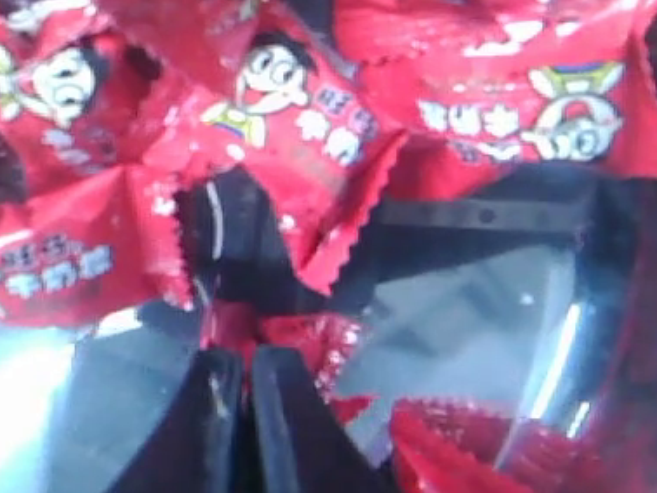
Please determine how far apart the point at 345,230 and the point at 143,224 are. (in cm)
Approximately 2.8cm.

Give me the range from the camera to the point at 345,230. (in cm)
Approximately 11.6cm.

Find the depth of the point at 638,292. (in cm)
Approximately 13.2cm.

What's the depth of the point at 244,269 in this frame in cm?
Approximately 13.7cm.

